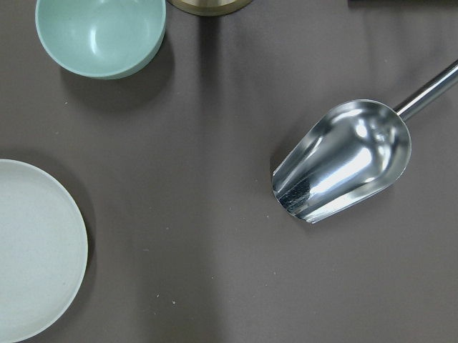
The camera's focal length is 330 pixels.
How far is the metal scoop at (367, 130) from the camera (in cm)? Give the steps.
Real span: about 9.4 cm
Edges: (352, 100), (393, 182)
Span in the image = sqrt((393 - 352)^2 + (182 - 100)^2) = 92 px
Depth = focal length * real span / span in the image = 330 * 9.4 / 92 = 33.7 cm
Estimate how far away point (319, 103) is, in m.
0.380
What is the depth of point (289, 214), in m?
0.373
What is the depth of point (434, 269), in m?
0.365
